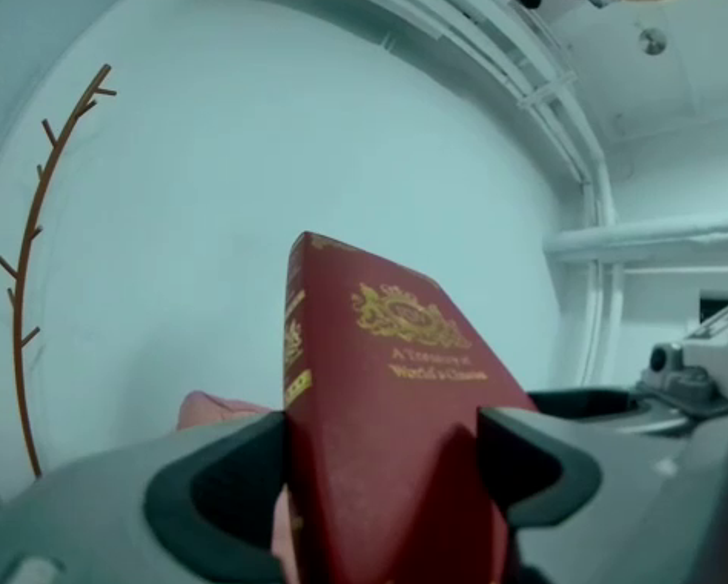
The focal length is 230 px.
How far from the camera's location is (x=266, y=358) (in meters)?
0.758

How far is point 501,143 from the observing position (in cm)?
128.7

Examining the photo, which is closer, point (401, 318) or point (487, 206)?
point (401, 318)

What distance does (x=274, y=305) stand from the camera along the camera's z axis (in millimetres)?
775

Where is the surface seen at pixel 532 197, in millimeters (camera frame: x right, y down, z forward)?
(1247, -721, 1424)

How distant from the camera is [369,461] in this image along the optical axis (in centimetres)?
7.3

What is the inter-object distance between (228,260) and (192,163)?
376 mm

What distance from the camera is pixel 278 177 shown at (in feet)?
2.540

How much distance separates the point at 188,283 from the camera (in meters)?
0.655

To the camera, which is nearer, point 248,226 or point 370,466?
point 370,466

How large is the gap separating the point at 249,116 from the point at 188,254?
56.7 cm

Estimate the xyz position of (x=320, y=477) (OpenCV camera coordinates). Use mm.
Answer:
(-15, 62, 64)

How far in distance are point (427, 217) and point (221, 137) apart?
91.1 cm

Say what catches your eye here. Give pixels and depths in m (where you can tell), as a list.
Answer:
- bare branch coat stand [23,268]
- book [395,447]: 0.081 m

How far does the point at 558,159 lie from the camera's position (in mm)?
1606

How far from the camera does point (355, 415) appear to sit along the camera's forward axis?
0.088 meters

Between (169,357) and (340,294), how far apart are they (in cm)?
82.3

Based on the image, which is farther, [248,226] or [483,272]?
[483,272]
